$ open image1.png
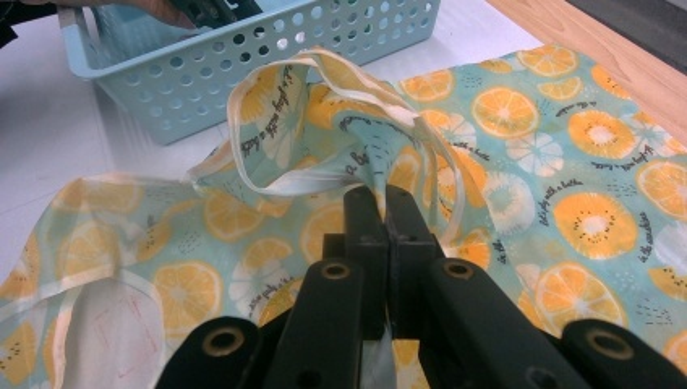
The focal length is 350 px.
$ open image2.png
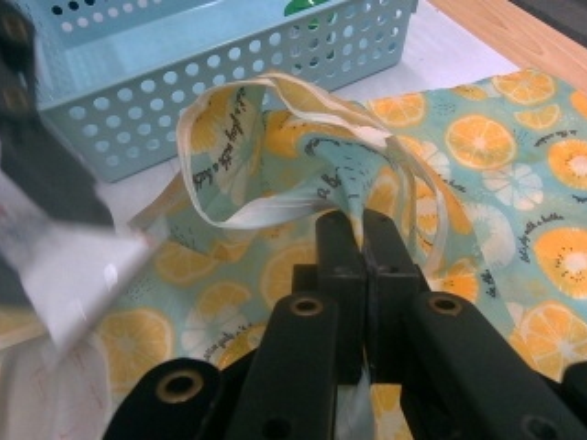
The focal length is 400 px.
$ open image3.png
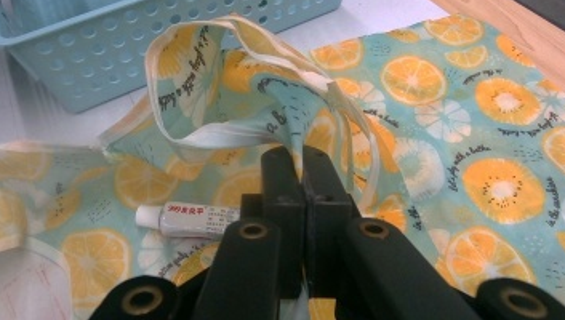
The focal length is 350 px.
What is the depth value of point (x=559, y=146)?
From the lens, point (x=559, y=146) is about 9.9 in away.

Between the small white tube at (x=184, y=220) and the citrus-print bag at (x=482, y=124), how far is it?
A straight line from the citrus-print bag at (x=482, y=124) to the small white tube at (x=184, y=220) would be 8.8 in long.

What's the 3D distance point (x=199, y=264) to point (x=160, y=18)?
The distance of point (x=199, y=264) from point (x=160, y=18) is about 6.8 in.

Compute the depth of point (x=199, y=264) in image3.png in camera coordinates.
The distance between the lens and point (x=199, y=264) in image3.png is 8.2 in.

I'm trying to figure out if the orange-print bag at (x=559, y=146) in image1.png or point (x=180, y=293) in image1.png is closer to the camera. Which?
Between point (x=180, y=293) in image1.png and the orange-print bag at (x=559, y=146) in image1.png, the nearer to the camera turns out to be point (x=180, y=293) in image1.png.

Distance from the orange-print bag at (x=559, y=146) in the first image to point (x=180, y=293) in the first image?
From point (x=180, y=293) in the first image to the orange-print bag at (x=559, y=146) in the first image it is 11.2 in.

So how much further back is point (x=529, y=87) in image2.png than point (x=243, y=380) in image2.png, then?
Point (x=529, y=87) in image2.png is farther from the camera than point (x=243, y=380) in image2.png by 9.4 in.

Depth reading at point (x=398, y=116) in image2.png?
The camera sees point (x=398, y=116) in image2.png at a depth of 11.9 in.

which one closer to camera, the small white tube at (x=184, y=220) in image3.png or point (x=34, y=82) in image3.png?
Comparing the small white tube at (x=184, y=220) in image3.png with point (x=34, y=82) in image3.png, the nearer to the camera is the small white tube at (x=184, y=220) in image3.png.

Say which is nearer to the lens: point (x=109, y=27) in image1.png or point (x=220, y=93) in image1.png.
Of point (x=109, y=27) in image1.png and point (x=220, y=93) in image1.png, the camera is closer to point (x=220, y=93) in image1.png.

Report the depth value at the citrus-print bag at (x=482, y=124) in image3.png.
In camera coordinates, the citrus-print bag at (x=482, y=124) in image3.png has a depth of 10.4 in.

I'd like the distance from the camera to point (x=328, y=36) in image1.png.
Point (x=328, y=36) in image1.png is at a depth of 10.8 in.

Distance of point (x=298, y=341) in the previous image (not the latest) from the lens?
The distance from the camera to point (x=298, y=341) in the previous image (not the latest) comes out to 2.5 in.

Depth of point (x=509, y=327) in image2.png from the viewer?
The depth of point (x=509, y=327) in image2.png is 8.5 in.

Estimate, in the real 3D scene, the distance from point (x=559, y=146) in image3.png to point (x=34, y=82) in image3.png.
The distance of point (x=559, y=146) in image3.png from point (x=34, y=82) in image3.png is about 16.4 in.

